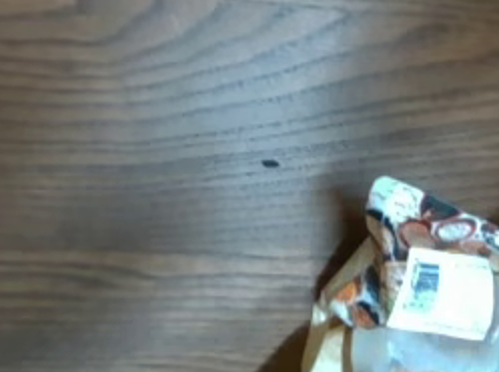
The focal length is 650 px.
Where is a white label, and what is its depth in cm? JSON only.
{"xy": [445, 303], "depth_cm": 29.0}
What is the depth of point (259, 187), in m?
0.322
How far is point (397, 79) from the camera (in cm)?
33.6
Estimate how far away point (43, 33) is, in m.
0.297
